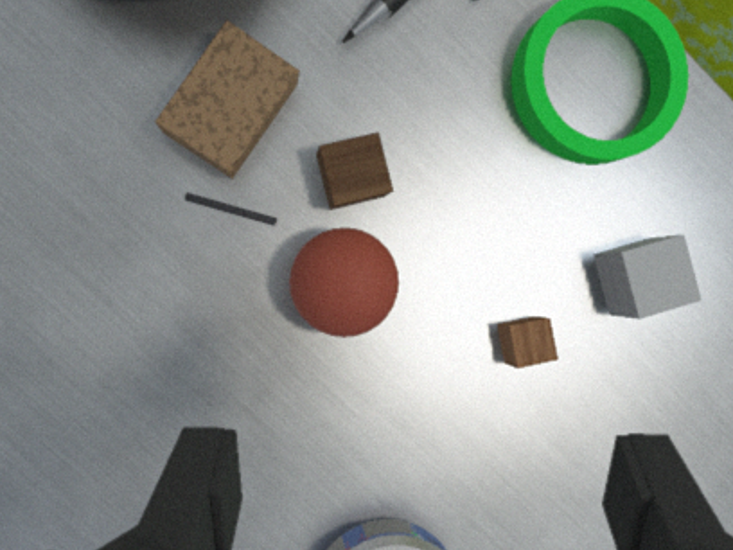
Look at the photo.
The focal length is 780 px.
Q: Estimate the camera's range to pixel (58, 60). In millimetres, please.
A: 421 millimetres, roughly.
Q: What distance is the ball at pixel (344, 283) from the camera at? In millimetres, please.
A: It's about 383 millimetres away.
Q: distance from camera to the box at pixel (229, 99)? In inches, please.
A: I'd say 16 inches.
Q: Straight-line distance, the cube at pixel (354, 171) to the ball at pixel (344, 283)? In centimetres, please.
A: About 6 centimetres apart.
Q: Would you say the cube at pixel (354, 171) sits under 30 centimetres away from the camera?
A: nope
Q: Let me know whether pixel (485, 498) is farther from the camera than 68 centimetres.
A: nope
